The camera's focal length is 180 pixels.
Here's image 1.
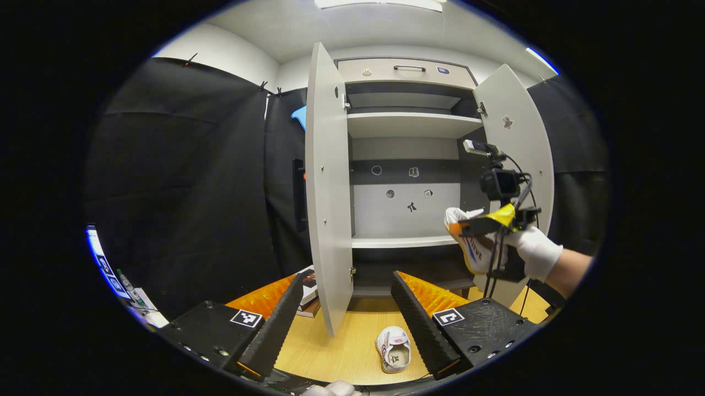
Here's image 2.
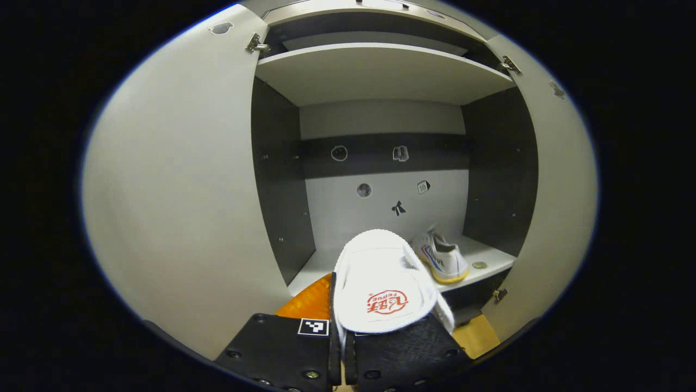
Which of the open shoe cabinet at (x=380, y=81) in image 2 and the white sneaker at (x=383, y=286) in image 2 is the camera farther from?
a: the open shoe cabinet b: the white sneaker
a
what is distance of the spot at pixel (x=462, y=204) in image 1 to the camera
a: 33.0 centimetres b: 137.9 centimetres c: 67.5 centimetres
c
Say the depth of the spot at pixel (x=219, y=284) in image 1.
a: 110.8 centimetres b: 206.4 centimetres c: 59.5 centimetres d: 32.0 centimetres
c
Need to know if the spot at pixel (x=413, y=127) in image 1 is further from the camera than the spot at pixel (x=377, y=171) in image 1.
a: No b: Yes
a
